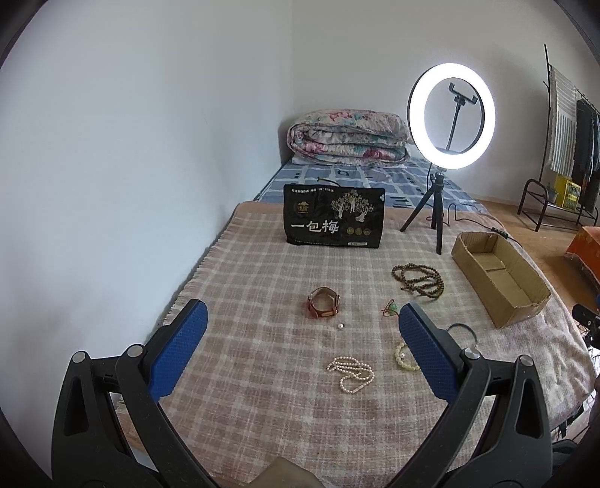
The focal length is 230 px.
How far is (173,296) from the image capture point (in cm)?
42.9

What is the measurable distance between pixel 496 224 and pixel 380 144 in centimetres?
79.4

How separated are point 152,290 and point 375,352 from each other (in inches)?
16.19

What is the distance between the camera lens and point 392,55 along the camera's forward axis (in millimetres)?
1222

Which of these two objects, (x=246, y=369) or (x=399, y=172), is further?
(x=399, y=172)

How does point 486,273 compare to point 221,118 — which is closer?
point 486,273

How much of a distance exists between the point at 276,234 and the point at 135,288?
386mm

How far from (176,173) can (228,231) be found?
246 millimetres

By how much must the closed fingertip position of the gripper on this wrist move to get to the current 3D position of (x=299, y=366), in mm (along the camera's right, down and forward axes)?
(-2, 157, 173)

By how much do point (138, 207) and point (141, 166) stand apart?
0.074 m

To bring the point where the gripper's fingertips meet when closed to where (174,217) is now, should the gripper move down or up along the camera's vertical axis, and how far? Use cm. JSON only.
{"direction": "up", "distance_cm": 7.4}

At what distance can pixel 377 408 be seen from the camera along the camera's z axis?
23.5 centimetres

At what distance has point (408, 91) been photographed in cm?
136.2

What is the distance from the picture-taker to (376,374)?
283 mm

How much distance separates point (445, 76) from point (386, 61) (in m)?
1.386

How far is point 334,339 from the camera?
13.53 inches

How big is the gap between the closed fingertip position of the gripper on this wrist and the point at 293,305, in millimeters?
293

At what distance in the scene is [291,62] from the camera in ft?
4.384

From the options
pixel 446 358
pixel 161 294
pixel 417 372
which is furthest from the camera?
pixel 161 294

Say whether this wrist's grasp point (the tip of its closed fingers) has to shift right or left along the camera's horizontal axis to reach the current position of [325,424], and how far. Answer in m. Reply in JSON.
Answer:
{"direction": "right", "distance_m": 0.032}

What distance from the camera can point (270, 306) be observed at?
40.6cm

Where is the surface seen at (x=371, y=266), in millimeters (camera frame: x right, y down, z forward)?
(158, 66, 495)

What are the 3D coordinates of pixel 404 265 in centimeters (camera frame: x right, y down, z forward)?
(23.8, 6.5, 48.7)

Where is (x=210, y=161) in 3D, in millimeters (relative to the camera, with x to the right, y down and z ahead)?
(-239, -200, 558)

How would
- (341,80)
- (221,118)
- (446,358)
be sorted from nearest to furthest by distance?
(446,358), (221,118), (341,80)

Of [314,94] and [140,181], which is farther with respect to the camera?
[314,94]

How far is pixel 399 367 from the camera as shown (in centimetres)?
28.6
